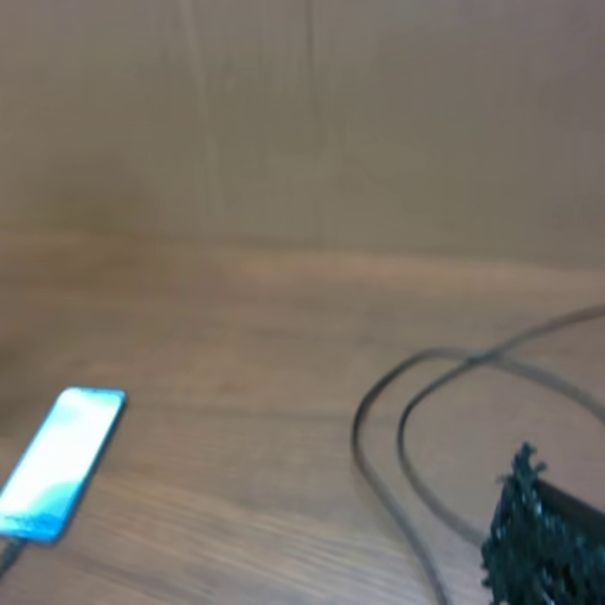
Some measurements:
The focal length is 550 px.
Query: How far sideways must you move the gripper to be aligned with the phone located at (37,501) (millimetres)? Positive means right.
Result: -178
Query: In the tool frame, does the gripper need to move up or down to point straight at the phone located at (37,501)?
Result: down
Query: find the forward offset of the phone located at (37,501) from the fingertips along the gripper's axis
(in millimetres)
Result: 289
